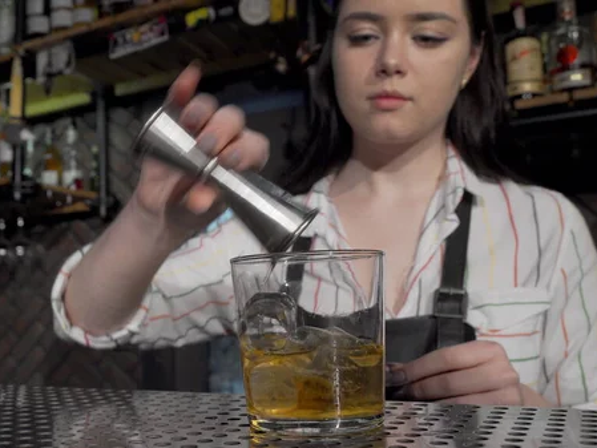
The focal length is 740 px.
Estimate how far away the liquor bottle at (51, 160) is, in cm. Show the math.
Endpoints: (51, 129), (45, 185)
Physical size ≈ 24.1 cm
Apparent size = √((51 − 45)² + (185 − 129)²) = 56 px
Depth = focal length × physical size ÷ apparent size = 740 × 24.1 ÷ 56 = 318.5 cm
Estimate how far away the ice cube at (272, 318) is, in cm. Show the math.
Endpoints: (269, 292), (269, 351)
Physical size ≈ 4.5 cm
Apparent size = 351 − 292 = 59 px
Depth = focal length × physical size ÷ apparent size = 740 × 4.5 ÷ 59 = 56.4 cm
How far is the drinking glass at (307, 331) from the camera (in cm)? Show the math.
Endpoints: (307, 252), (307, 435)
Physical size ≈ 13.6 cm
Apparent size = 435 − 252 = 183 px
Depth = focal length × physical size ÷ apparent size = 740 × 13.6 ÷ 183 = 55.0 cm
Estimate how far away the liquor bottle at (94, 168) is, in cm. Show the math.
Endpoints: (94, 144), (94, 191)
Physical size ≈ 19.5 cm
Apparent size = 191 − 144 = 47 px
Depth = focal length × physical size ÷ apparent size = 740 × 19.5 ÷ 47 = 307.0 cm
